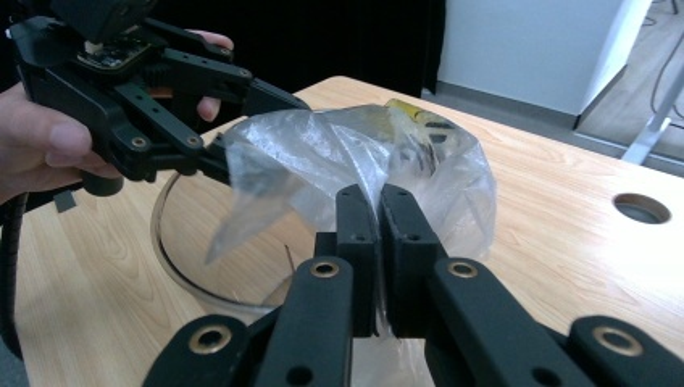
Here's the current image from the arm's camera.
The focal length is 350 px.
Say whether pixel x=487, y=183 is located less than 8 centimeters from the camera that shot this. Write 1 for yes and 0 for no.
0

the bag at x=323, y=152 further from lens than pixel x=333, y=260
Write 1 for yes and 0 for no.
1

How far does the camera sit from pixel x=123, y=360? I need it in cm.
28.4 centimeters

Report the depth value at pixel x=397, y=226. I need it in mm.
82 millimeters

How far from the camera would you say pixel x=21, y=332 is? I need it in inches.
12.3 inches

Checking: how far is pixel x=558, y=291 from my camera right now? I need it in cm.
30.1 centimeters

